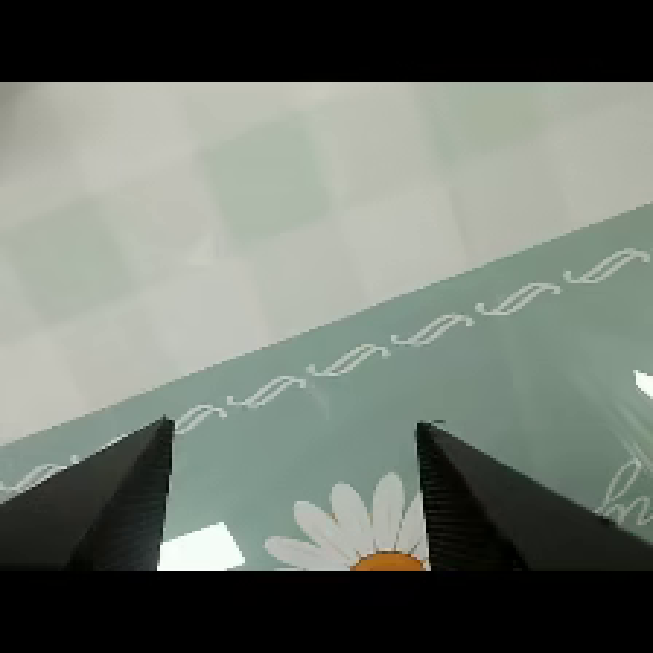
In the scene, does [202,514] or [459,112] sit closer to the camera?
[459,112]

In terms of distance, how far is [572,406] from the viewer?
0.29 m

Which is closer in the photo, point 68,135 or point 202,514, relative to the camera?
point 68,135

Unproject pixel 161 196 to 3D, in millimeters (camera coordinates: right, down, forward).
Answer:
(-51, -51, 252)

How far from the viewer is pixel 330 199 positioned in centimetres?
25.6

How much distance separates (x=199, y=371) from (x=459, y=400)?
10.7cm

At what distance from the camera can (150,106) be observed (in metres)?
0.24

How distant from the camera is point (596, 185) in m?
0.26

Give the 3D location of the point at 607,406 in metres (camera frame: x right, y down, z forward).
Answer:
(0.128, 0.029, 0.295)

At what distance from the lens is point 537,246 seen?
0.27 metres

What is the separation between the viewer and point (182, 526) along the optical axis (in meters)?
0.31

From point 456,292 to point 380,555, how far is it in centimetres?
12.8

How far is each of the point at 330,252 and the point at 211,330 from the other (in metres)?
0.06

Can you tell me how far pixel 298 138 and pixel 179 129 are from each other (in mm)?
42

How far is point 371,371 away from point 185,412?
0.256 feet

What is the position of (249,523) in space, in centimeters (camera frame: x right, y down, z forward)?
(-2.4, 8.2, 30.9)

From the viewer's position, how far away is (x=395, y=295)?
0.27 meters

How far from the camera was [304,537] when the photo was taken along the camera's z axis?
0.31 metres

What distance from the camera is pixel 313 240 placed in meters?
0.26

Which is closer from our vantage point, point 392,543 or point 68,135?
point 68,135

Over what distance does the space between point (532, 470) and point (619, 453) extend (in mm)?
38
